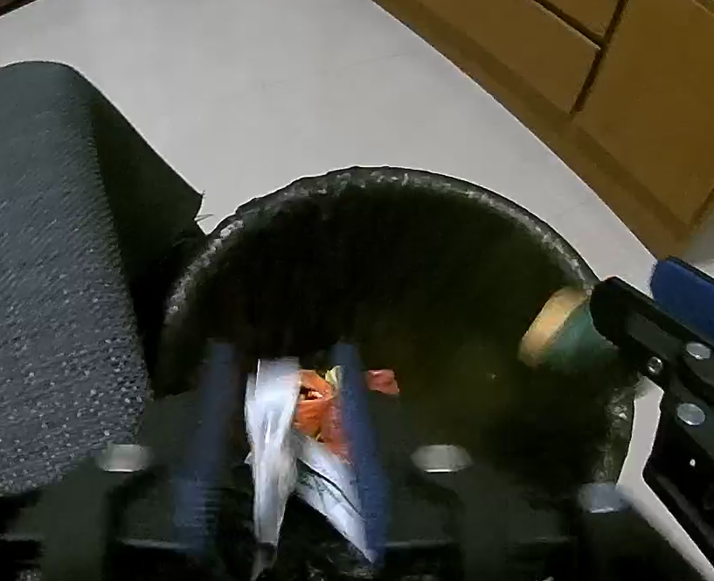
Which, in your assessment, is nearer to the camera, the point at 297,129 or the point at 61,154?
the point at 61,154

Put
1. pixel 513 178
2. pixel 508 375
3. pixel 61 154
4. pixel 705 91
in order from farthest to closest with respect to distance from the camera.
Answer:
1. pixel 513 178
2. pixel 705 91
3. pixel 508 375
4. pixel 61 154

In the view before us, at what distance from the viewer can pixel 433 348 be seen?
1.158ft

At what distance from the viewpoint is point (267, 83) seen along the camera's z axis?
44.10 inches

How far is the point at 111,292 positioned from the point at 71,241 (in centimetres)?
2.1

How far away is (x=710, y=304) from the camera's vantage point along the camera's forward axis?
5.57 inches

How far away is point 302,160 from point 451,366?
0.736 m

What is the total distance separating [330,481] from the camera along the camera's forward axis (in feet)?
0.319

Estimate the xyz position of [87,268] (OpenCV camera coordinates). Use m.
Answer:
(-0.073, -0.005, 0.134)

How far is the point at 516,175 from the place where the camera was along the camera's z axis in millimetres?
1042

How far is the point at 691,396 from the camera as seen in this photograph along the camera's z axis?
0.331 feet

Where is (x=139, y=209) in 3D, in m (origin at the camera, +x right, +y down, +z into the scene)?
(-0.104, -0.038, 0.241)

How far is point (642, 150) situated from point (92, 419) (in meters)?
1.011

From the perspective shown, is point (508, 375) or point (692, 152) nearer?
point (508, 375)

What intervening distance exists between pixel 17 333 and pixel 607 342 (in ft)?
0.541

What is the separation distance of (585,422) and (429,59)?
1175 mm

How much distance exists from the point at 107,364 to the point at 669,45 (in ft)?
3.073

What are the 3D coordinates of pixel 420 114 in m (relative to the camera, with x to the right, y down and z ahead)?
(0.144, -0.375, 1.117)

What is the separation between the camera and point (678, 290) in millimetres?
153

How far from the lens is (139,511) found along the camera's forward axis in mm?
69

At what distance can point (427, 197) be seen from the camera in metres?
0.307

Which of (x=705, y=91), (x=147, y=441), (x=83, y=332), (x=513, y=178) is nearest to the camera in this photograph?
(x=147, y=441)

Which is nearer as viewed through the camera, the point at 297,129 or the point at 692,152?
the point at 692,152
